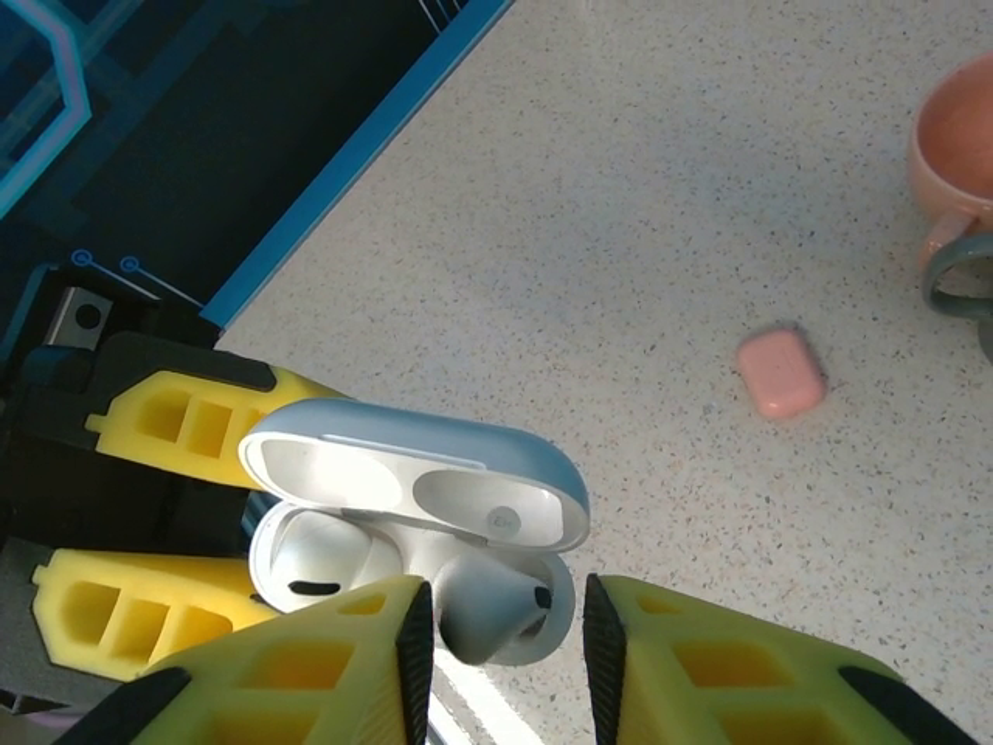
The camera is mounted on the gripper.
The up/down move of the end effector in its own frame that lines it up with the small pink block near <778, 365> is 3.8 in down.
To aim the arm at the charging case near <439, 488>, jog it 0.4 in to the left and 0.5 in up.
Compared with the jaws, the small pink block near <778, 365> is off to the right.
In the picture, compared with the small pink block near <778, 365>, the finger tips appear lower.
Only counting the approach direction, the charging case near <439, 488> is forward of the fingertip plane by 0.5 in.
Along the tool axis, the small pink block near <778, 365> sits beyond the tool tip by 11.7 in.
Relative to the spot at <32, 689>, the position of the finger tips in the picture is higher.
